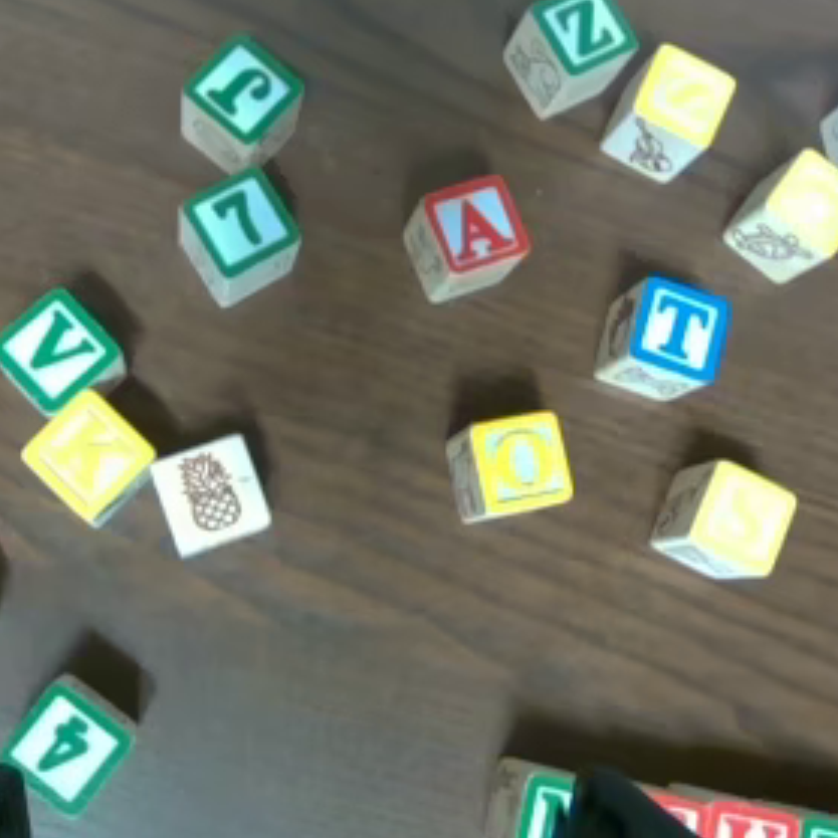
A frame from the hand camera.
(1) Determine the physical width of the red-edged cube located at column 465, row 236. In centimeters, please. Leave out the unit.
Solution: 3.9
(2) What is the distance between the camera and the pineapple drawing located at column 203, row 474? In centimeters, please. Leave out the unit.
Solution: 30.1
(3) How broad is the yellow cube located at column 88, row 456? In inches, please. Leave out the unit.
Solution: 1.3
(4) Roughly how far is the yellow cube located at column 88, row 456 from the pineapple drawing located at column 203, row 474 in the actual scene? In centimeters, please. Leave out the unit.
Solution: 3.5
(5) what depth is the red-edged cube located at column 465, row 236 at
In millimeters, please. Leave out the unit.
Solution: 321
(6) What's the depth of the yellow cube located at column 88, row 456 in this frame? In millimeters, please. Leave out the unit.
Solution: 299
